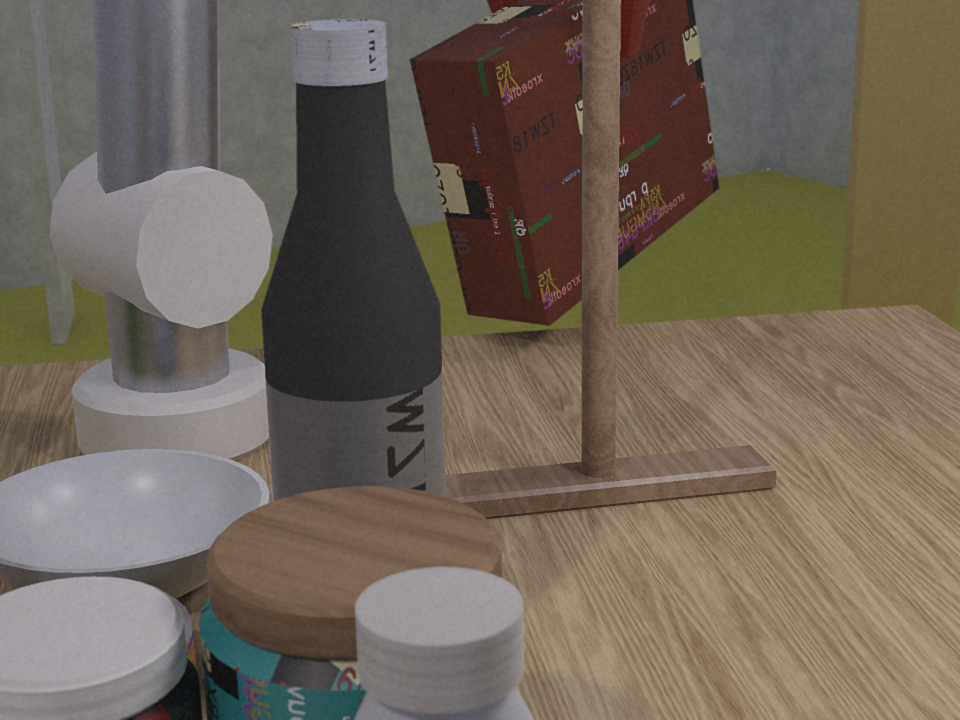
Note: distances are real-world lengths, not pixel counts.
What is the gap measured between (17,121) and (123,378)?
3.317 meters

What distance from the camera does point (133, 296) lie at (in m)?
0.728

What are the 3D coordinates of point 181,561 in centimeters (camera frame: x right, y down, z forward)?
(-11.2, 7.5, 58.6)

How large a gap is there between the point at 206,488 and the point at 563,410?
0.721 feet

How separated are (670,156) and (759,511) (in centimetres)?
34.0

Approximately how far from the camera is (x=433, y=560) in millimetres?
402

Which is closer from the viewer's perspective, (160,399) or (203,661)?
(203,661)

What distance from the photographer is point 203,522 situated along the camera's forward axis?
669mm

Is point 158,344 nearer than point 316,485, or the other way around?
point 316,485

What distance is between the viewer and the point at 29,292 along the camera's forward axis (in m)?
3.948

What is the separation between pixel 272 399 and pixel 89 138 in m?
3.628

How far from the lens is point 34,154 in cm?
338.8

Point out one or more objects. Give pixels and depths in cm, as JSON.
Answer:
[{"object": "jar", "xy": [312, 591], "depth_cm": 38.7}]

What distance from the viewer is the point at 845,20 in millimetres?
4786

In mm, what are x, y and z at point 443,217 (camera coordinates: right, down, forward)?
(-107, -418, 4596)

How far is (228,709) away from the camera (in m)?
0.398

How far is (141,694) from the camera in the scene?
0.382m

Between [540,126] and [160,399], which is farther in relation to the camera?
[540,126]
